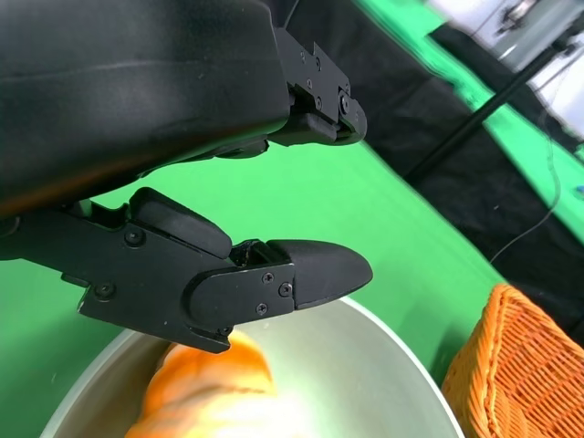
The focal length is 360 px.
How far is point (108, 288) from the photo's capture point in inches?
2.70

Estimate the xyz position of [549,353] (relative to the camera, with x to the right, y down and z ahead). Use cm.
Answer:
(24.1, 12.8, 33.6)

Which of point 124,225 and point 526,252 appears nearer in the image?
point 124,225

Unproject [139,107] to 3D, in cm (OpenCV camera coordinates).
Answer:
(-2.2, -1.6, 4.9)

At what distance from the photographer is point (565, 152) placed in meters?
0.843

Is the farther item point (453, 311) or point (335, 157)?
point (335, 157)

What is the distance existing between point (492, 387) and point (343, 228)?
21.1 centimetres

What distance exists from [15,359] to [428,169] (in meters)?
0.721

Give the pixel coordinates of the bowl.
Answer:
(401, 366)

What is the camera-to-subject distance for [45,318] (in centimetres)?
20.8

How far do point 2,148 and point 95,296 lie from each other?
35 mm

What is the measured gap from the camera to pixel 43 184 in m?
0.046

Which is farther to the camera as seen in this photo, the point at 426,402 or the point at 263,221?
the point at 263,221

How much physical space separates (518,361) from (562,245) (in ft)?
1.451

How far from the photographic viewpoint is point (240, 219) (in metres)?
0.338

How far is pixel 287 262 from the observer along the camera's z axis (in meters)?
0.088

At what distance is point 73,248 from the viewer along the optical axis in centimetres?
6.4

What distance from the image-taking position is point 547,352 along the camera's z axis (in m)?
0.336
